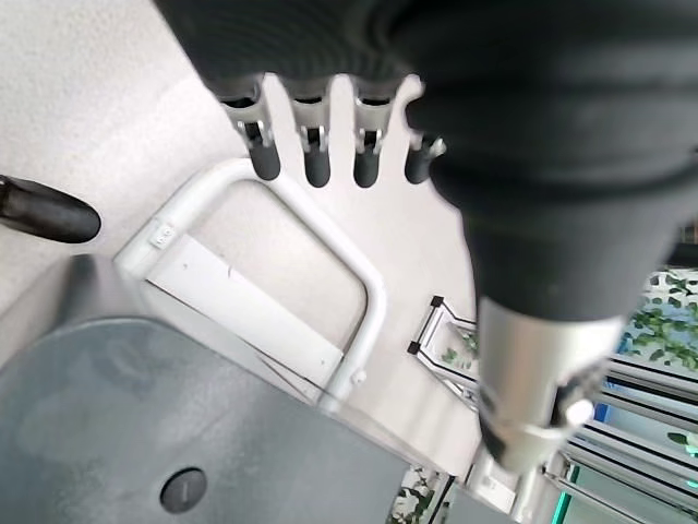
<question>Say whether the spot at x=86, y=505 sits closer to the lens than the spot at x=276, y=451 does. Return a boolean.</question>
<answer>true</answer>
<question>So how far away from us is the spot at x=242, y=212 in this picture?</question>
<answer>approximately 25.0 inches</answer>
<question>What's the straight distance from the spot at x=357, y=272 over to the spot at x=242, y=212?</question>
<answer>approximately 11.7 inches</answer>
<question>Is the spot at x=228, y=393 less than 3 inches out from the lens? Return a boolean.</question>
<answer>false</answer>
